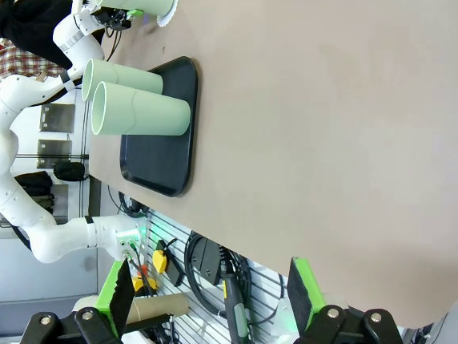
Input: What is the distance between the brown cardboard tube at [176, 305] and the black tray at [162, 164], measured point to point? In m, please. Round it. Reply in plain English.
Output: The estimated distance from the black tray at [162, 164] to the brown cardboard tube at [176, 305] is 0.42 meters.
